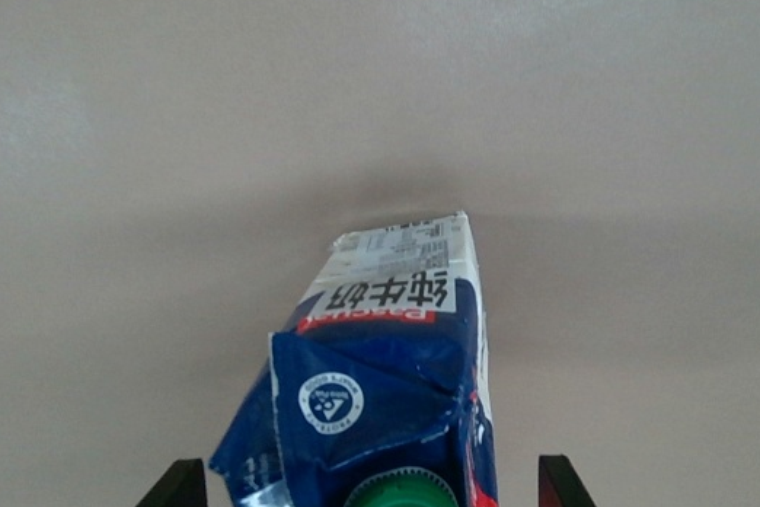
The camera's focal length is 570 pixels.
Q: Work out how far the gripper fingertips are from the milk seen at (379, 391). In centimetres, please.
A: Looks like 2.7 centimetres.
